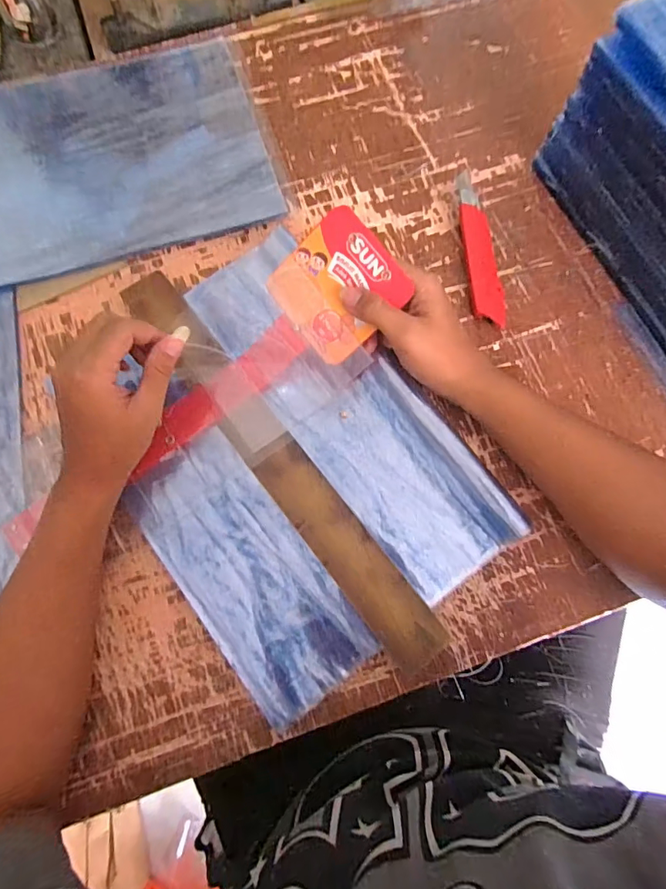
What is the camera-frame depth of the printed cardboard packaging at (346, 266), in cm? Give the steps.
Edges: (291, 324), (381, 243)
Actual size across the view ≈ 10.4 cm
Size in the image = √((381 − 291)² + (324 − 243)²) = 121 px
Focal length ≈ 470 px
Distance from the camera = focal length × actual size / size in the image = 470 × 10.4 / 121 = 40.4 cm
